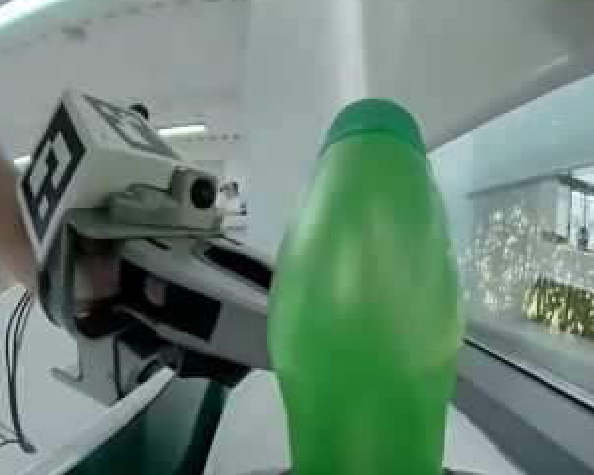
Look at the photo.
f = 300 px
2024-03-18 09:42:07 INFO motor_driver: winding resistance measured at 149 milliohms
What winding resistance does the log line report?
The log line reports a winding resistance of 149 milliohms.

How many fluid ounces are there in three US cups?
There are 24 US fluid ounces in three US cups.

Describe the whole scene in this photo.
A green bottle with a rounded cap stands close to the camera. To its left is a grey and white device carrying a cube with black-and-white marker patterns, with part of an arm at the edge. Behind them is a bright, mostly white room, with sparkling lights on the right.

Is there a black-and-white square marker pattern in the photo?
Yes, there is.

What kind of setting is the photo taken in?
A bright, mostly white indoor room

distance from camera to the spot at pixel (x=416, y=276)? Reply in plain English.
From the lens, the spot at pixel (x=416, y=276) is about 57 mm away.

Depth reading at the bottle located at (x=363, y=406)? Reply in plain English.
The bottle located at (x=363, y=406) lies at roughly 53 mm from the camera.

